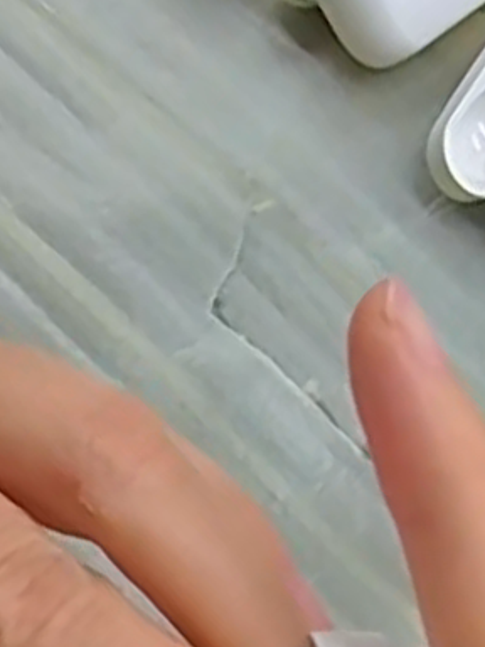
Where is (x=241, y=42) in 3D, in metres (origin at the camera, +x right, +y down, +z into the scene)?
(0.000, -0.077, 0.315)

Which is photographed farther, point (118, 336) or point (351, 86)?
point (351, 86)

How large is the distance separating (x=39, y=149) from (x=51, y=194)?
0.016 m

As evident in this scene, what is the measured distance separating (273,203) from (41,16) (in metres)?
0.094

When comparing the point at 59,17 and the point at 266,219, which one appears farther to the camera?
the point at 59,17

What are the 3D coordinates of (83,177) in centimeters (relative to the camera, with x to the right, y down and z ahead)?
(-4.2, -3.7, 29.3)

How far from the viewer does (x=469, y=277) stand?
27.7 cm

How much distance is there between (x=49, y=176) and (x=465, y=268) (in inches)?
4.36

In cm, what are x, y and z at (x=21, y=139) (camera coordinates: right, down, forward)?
(-5.9, -4.9, 30.2)

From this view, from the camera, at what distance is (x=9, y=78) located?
0.312 metres

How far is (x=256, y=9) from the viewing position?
320 mm

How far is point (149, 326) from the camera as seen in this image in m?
0.268

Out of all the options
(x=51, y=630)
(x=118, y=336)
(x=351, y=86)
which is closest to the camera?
(x=51, y=630)

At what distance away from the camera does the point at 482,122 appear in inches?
11.10

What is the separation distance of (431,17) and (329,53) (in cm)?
3.1

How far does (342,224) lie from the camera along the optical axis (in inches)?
11.15

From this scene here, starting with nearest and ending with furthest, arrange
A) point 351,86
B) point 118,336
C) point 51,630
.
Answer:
1. point 51,630
2. point 118,336
3. point 351,86

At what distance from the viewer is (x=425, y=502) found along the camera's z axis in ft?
0.336

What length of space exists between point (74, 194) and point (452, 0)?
0.110 meters

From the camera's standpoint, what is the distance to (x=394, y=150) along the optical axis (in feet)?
0.965

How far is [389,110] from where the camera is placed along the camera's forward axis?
11.87 inches

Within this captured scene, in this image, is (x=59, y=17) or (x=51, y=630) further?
(x=59, y=17)
